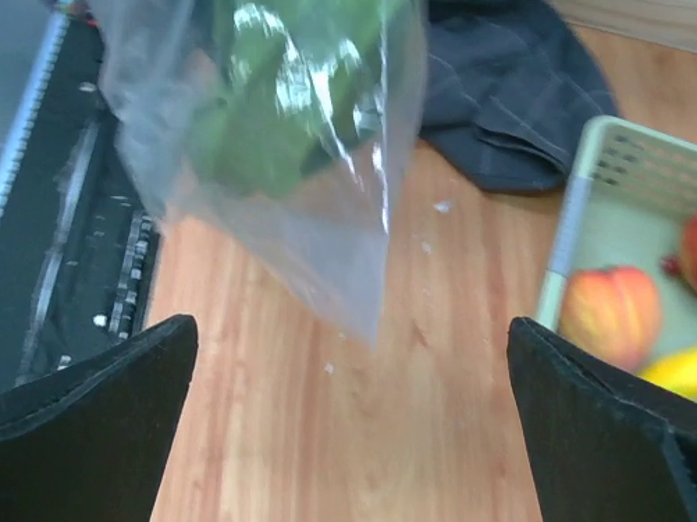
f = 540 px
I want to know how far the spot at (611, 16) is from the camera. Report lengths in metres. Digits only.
0.537

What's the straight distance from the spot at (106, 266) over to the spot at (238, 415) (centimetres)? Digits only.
15.7

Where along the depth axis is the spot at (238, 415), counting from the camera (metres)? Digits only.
0.380

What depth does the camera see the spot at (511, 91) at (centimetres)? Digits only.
46.2

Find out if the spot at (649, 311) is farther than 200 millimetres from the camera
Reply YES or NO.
YES

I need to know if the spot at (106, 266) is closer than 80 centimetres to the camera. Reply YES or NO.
YES

